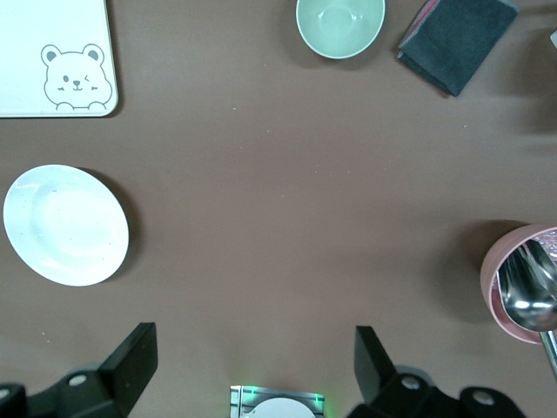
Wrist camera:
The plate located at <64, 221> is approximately 22.6 centimetres in width.
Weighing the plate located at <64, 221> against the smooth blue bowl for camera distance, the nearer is the smooth blue bowl.
